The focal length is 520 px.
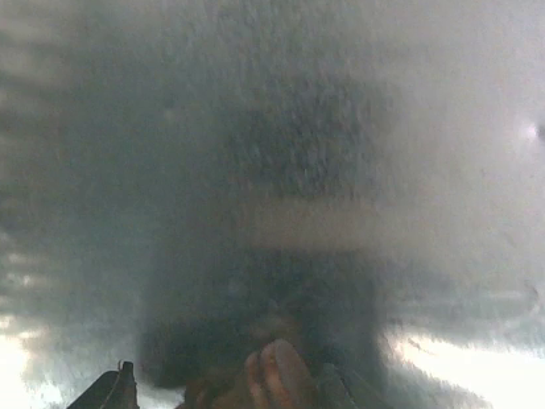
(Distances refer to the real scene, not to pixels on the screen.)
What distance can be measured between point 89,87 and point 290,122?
3.9 centimetres

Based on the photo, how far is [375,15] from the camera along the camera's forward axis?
0.09m

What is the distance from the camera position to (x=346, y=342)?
9.9 cm

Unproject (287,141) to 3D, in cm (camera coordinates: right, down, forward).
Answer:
(0.2, -1.1, 9.6)

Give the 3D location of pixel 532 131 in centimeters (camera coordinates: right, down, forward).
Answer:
(4.4, -1.2, 9.3)

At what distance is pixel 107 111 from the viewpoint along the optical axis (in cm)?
9.7

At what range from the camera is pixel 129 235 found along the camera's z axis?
0.10 meters

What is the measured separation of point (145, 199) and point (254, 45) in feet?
0.12

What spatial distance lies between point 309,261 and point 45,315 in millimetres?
55

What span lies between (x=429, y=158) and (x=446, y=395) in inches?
1.72

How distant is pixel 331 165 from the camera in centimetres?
9.6

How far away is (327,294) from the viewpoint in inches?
3.86

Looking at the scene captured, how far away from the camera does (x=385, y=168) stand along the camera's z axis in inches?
3.75

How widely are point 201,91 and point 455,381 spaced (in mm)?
71

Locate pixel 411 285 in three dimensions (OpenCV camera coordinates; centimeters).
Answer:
(2.5, 1.5, 9.7)

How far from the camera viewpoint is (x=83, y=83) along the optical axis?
0.318 feet

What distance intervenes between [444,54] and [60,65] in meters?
0.07

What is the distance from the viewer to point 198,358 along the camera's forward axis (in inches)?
3.97
